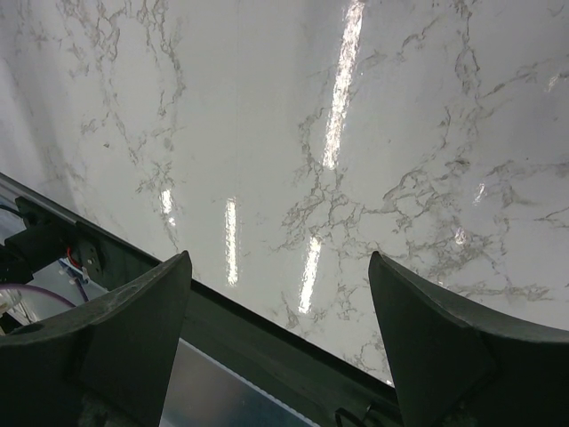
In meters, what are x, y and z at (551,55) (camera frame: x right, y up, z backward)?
(0.127, 0.075, -0.162)

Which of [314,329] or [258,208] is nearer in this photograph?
[258,208]

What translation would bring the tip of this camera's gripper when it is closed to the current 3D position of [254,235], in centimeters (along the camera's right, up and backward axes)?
(-2.4, 0.1, -17.6)

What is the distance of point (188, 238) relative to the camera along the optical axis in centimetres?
38.1

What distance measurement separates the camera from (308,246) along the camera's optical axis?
29.7 centimetres

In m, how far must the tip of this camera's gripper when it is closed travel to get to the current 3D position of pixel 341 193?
0.121

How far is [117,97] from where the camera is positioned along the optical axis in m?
0.332

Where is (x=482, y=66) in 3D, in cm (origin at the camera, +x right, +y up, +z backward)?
(10.3, 7.6, -17.7)

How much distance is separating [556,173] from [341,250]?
0.484 feet

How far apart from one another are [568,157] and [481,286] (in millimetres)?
98

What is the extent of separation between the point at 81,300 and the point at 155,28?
0.554 metres

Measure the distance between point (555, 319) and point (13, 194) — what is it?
0.728m

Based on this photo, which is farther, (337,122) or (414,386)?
(337,122)

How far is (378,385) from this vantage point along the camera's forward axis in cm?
33.6

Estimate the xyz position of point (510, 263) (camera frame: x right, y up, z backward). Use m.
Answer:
(0.144, -0.031, -0.217)

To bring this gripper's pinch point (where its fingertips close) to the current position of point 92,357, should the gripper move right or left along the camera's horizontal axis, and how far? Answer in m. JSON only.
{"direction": "left", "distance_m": 0.039}

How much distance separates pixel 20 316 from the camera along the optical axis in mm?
966

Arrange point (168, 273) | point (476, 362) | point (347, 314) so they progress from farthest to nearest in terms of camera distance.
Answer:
point (347, 314), point (168, 273), point (476, 362)

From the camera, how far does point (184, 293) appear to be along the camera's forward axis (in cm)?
14.2

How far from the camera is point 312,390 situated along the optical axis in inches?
15.34

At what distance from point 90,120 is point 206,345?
1.026 ft

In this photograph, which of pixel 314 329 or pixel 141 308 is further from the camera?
pixel 314 329

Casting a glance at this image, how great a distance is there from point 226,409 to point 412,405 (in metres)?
0.522

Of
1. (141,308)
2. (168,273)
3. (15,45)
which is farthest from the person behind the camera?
(15,45)

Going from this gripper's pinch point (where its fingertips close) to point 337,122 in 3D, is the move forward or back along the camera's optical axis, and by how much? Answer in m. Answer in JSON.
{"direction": "forward", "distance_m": 0.083}

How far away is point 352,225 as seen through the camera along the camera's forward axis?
26.4cm

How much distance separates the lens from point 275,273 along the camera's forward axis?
1.101 feet
